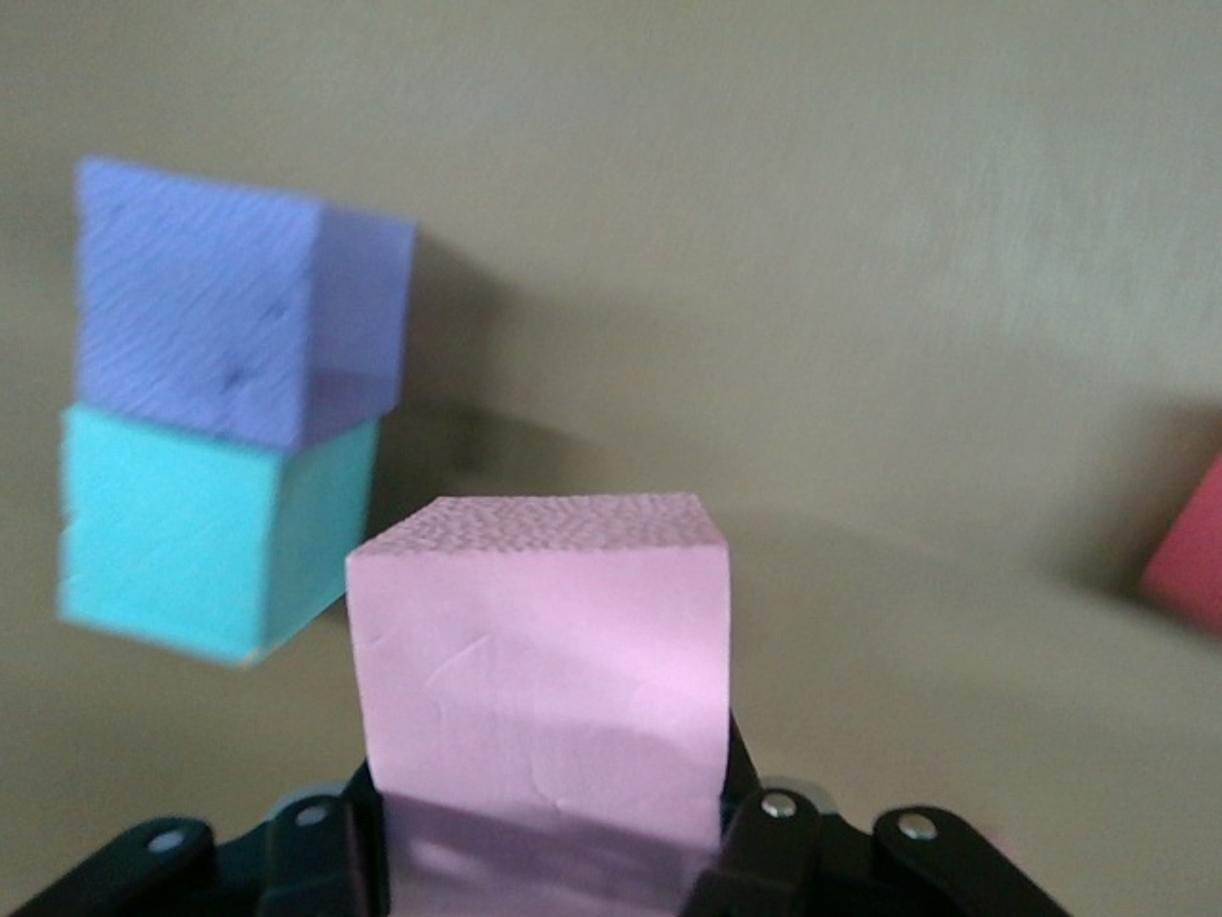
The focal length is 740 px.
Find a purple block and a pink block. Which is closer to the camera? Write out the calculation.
Purple block: pixel (243, 310), depth ≈ 16.6 cm
Pink block: pixel (541, 639), depth ≈ 10.5 cm
Comparison: 10.5 < 16.6
Closer to the camera: pink block
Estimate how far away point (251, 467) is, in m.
0.174
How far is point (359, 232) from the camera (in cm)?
18.5
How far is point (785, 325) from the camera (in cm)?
21.6
